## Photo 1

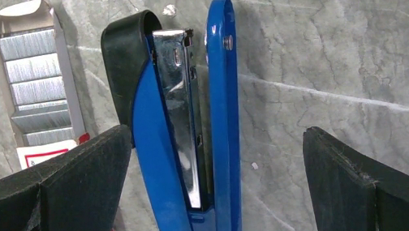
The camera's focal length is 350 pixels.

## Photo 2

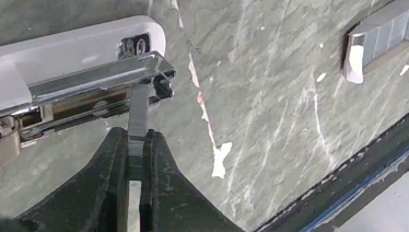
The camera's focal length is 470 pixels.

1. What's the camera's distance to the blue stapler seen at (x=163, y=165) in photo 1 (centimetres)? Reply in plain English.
Somewhere near 18.1 centimetres.
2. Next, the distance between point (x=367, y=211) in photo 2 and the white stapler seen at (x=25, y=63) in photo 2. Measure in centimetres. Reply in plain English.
It's about 47.0 centimetres.
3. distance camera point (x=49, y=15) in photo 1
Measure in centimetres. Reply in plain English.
Depth: 18.9 centimetres.
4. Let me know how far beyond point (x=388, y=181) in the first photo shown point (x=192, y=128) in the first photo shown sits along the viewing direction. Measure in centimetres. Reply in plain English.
9.4 centimetres.
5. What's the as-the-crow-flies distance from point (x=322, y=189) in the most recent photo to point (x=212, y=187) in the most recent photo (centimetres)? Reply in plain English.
Best guess: 15.3 centimetres.
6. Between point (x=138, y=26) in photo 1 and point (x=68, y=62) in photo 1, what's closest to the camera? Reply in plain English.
The closer one is point (x=138, y=26) in photo 1.
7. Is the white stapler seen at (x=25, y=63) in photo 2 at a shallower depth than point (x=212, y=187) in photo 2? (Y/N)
Y
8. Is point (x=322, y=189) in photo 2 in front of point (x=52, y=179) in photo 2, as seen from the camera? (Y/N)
N
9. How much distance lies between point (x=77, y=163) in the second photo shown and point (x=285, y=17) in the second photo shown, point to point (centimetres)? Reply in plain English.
They're about 12.9 centimetres apart.
